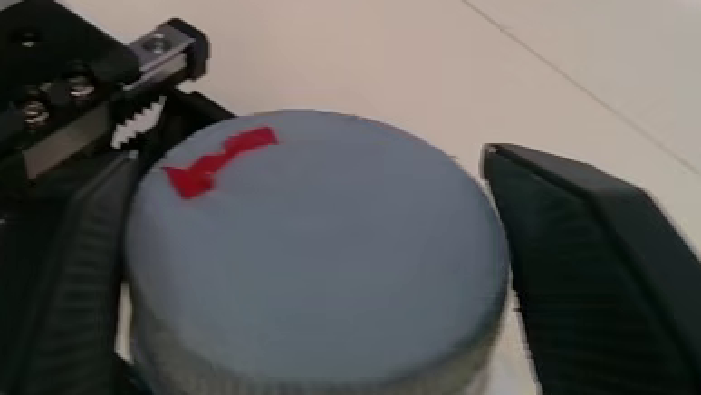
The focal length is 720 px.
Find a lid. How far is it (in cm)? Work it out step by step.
Pixel: (314, 261)
Opposite edges: (129, 273), (508, 273)
Size in the image = 508 - 129 = 379 px
Real size ~ 4.5 cm
Depth = focal length * real size / size in the image = 720 * 4.5 / 379 = 8.5 cm
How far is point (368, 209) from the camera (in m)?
0.092
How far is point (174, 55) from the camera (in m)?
0.147
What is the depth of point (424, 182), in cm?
9.7
